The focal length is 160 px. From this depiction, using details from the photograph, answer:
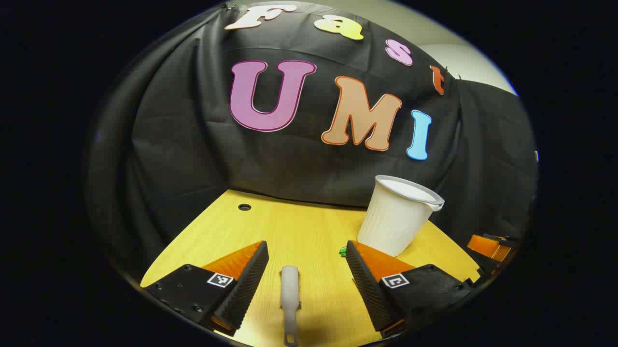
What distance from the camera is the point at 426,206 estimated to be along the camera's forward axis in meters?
0.28

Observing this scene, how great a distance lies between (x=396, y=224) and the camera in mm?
339

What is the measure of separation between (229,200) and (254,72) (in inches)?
23.83

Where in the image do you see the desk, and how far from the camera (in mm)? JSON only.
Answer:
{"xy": [299, 226], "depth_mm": 526}

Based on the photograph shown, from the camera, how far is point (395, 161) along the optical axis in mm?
598

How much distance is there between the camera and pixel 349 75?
0.44m

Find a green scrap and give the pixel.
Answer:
(343, 251)

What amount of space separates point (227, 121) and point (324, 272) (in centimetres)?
67.2

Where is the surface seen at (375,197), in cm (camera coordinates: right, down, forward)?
(19.2, 6.9, 40.7)

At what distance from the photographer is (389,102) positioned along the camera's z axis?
19.21 inches

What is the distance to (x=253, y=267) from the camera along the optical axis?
0.333 feet

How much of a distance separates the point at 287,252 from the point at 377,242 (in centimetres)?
26.3

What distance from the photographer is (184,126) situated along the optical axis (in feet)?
1.48

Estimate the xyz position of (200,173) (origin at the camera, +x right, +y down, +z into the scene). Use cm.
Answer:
(-47.8, -1.4, 56.7)

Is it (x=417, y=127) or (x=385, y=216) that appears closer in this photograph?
(x=385, y=216)

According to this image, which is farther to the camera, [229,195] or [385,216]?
[229,195]

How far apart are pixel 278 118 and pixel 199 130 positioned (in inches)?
14.02

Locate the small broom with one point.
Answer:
(289,301)

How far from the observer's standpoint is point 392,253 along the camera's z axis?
36.9cm
